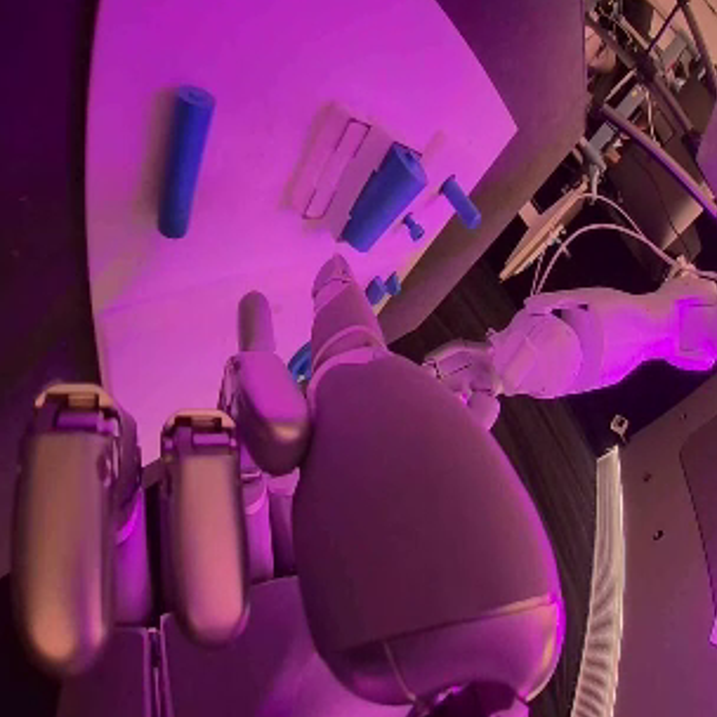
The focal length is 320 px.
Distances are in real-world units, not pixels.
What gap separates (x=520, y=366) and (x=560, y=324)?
0.237 feet

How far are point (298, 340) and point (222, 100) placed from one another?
25.6 cm

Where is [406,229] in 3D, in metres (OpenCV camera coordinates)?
(0.050, -0.105, 0.315)

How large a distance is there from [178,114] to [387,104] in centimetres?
12.6

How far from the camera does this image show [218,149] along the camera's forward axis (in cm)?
11.9

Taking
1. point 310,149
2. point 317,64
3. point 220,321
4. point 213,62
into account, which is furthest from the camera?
point 220,321

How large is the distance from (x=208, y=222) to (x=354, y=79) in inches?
3.75

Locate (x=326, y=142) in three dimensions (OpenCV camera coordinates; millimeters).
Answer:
(-15, -91, 153)

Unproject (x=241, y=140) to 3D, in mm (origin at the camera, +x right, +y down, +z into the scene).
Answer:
(-50, -80, 124)

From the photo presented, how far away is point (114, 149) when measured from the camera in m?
0.084

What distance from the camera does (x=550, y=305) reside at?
0.397 m

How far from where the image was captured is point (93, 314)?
0.404ft

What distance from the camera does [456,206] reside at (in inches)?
11.01

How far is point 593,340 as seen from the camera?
1.203 feet

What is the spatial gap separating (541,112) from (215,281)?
1.330ft

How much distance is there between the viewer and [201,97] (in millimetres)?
88

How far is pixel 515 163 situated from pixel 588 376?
257 mm

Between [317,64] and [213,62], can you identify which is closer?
[213,62]

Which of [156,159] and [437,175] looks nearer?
[156,159]

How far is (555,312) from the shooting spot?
403 mm

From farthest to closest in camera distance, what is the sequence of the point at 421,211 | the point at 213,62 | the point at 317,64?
the point at 421,211 → the point at 317,64 → the point at 213,62

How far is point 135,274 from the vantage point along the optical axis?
130mm

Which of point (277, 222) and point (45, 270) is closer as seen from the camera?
point (45, 270)
